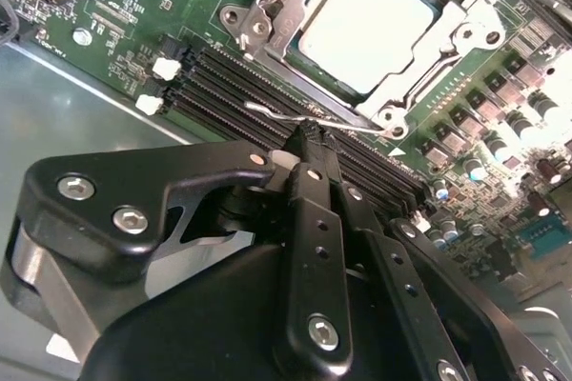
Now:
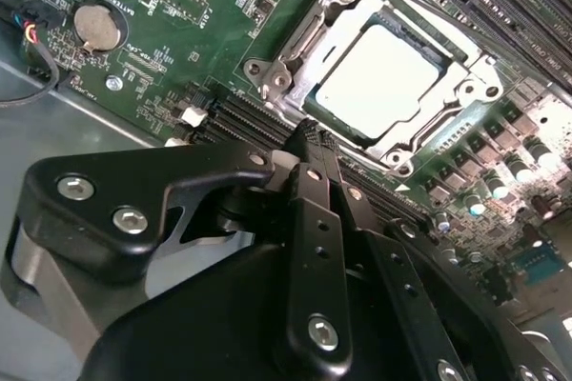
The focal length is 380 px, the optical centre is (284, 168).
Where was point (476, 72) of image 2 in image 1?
[474, 15]
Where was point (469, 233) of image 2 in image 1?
[470, 203]
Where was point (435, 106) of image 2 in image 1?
[430, 55]
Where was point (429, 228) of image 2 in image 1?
[426, 196]
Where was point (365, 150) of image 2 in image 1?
[355, 109]
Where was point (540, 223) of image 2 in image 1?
[546, 190]
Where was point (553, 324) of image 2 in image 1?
[561, 299]
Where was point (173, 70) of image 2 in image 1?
[145, 21]
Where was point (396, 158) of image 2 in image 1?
[388, 116]
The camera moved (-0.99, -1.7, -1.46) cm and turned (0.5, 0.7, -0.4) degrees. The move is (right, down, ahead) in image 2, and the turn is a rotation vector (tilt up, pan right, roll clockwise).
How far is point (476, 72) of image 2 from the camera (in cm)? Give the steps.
Same point in image 1: (474, 15)
Lens distortion: small
With the camera's turn undone = (474, 15) rotated by (-0.5, -0.7, 0.4) degrees = (469, 21)
Disparity in y = 21 − 72 = -51 px
Pixels from centre = 21 − 168 = -147 px
Depth = (focal length × move down − pixels from centre × move ahead) ÷ disparity = (380 × (-1.7) − (-147) × (-1.46)) ÷ (-51) = (-646 − 214.62) ÷ (-51) = -860.62 ÷ (-51) = 16.9 cm
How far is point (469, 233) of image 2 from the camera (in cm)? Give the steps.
Same point in image 1: (470, 203)
Lens distortion: small
With the camera's turn undone = (470, 203) rotated by (-0.5, -0.7, 0.4) degrees = (464, 207)
Disparity in y = 207 − 233 = -26 px
Pixels from centre = 207 − 168 = 39 px
Depth = (focal length × move down − pixels from centre × move ahead) ÷ disparity = (380 × (-1.7) − 39 × (-1.46)) ÷ (-26) = (-646 − (-56.94)) ÷ (-26) = -589.06 ÷ (-26) = 22.7 cm
